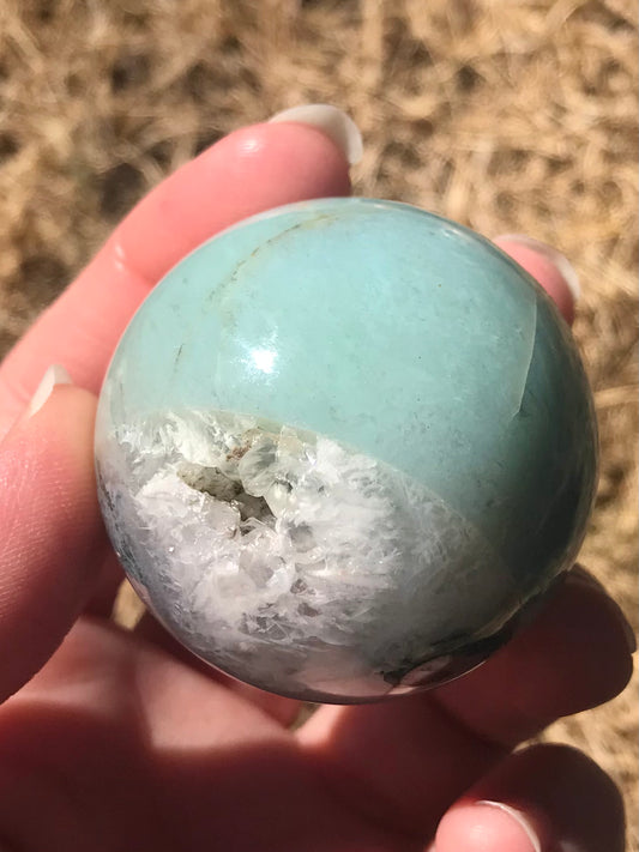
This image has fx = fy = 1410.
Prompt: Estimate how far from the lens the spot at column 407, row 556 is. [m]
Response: 0.151 m

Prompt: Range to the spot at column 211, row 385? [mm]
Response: 154 mm

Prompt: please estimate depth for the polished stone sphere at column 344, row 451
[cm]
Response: 15.0 cm

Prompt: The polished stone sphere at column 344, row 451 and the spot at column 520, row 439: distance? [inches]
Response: 0.8 in

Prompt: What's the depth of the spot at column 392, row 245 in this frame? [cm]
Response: 16.0 cm

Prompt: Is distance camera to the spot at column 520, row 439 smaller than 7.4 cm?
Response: no

